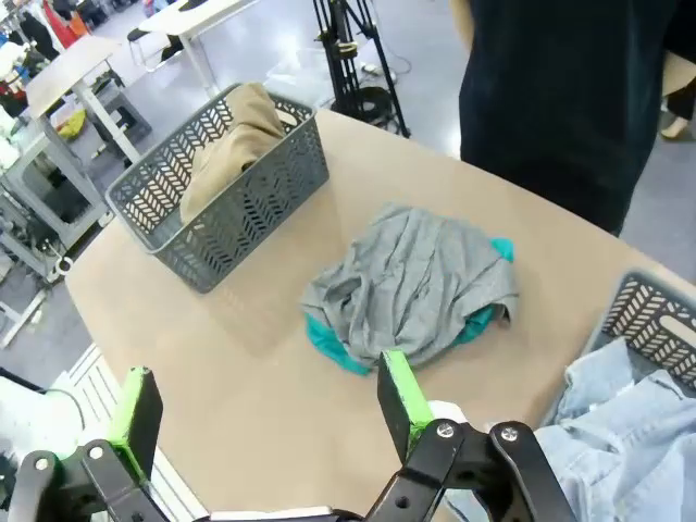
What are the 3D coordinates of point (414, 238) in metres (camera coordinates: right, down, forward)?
(0.078, -0.036, 0.460)

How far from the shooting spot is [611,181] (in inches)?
18.96

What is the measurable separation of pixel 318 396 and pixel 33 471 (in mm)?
392

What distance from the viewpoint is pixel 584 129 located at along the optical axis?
0.446m

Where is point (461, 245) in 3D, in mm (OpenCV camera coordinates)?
(128, -28, 434)

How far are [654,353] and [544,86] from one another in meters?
0.359

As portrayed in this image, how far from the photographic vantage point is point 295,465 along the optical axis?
1.320 feet

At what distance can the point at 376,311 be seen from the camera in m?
0.413

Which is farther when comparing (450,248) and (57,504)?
(450,248)

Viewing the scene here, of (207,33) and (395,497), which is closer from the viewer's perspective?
(395,497)

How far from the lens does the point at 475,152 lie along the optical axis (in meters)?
0.631

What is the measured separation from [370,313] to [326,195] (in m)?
0.257

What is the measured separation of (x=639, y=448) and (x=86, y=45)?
9.829ft

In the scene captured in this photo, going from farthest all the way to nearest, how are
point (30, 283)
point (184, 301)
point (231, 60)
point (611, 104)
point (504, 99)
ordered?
point (231, 60) > point (30, 283) > point (184, 301) > point (504, 99) > point (611, 104)

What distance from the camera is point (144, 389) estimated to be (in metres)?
0.111

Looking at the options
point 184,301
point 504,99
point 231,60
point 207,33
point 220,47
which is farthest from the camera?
point 207,33

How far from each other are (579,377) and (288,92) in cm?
236.9

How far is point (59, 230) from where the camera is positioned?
184.7 cm

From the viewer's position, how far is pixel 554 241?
47.2 cm

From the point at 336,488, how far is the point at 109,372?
0.557m

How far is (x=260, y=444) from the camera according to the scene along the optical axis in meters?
0.423

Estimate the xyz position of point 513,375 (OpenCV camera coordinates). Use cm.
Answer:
(18.3, 11.7, 40.1)

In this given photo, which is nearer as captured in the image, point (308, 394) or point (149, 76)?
point (308, 394)
